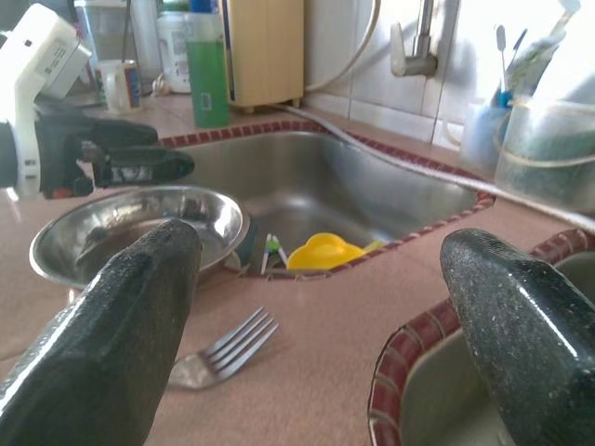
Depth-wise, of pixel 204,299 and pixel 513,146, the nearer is pixel 204,299.
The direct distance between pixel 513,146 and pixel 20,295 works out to 42.5 centimetres.
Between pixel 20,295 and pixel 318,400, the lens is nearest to pixel 318,400.
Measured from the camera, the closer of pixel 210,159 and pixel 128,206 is pixel 128,206.
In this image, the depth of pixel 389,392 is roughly 18.5 centimetres.
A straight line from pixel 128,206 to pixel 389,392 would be 24.9 centimetres long.
